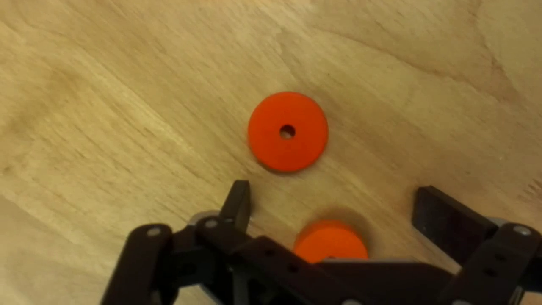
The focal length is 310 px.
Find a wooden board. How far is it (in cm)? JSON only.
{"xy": [138, 77], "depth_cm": 14.9}
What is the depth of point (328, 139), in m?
0.150
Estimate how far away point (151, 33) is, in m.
0.146
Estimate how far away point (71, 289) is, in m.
0.169
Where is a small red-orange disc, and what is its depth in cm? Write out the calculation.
Location: (288, 115)
Endpoints: (248, 131), (327, 131)
Span in the image = 327 - 248 = 79 px
True span ≈ 3.6 cm
Distance from the camera = focal length · true span / span in the image = 310 · 3.6 / 79 = 14.1 cm
